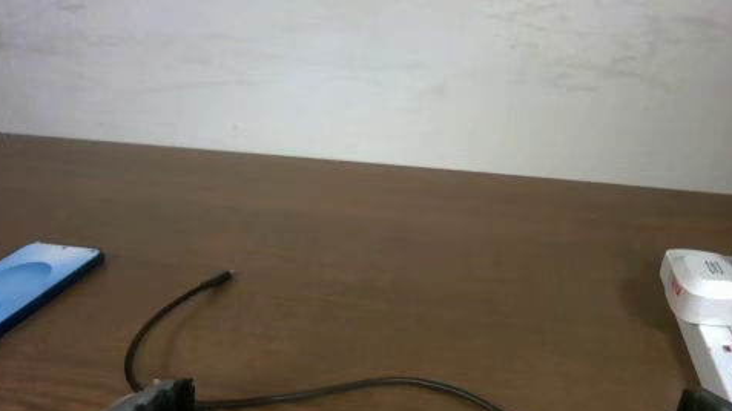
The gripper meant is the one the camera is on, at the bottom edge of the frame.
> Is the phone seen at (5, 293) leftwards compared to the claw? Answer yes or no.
Yes
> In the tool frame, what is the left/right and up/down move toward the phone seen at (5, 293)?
Left: 13.1 in, down: 5.2 in
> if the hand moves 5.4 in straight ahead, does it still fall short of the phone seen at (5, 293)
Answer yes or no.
Yes
